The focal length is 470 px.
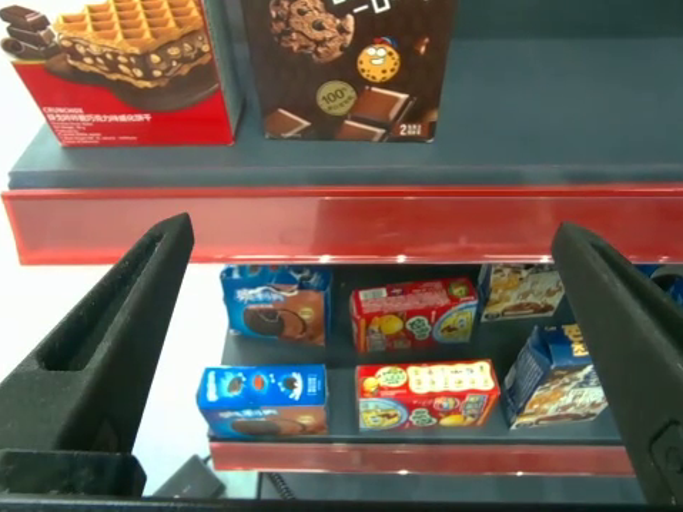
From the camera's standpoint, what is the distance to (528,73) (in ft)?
0.937

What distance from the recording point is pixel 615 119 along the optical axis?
257 mm

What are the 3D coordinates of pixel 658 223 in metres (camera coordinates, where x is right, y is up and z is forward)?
(0.156, 0.016, 0.230)

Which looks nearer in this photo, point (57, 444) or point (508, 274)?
point (57, 444)

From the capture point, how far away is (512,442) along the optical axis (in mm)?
538

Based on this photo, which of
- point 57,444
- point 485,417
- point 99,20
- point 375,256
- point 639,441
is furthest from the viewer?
point 485,417

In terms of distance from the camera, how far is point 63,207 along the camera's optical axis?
230 millimetres

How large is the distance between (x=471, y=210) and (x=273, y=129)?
108 mm

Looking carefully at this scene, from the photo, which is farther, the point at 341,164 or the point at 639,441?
the point at 341,164

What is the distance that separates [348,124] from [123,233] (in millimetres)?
128

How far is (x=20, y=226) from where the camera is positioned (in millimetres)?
236

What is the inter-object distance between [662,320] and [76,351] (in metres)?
0.113

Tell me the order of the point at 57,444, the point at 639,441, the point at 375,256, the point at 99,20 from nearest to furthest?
the point at 57,444 → the point at 639,441 → the point at 99,20 → the point at 375,256

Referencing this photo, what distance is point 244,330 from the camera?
0.641m

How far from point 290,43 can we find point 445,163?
0.092 meters

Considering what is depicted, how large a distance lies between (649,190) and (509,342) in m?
0.438

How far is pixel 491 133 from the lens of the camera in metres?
0.248

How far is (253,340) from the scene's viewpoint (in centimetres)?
64.2

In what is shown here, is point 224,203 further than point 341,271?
No

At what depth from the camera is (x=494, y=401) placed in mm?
510

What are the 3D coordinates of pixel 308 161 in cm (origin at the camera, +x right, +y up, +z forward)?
(-1.6, 4.7, 23.4)

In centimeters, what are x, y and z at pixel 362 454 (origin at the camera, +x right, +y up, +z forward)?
(2.5, -23.0, 53.6)

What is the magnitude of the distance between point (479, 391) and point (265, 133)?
378mm
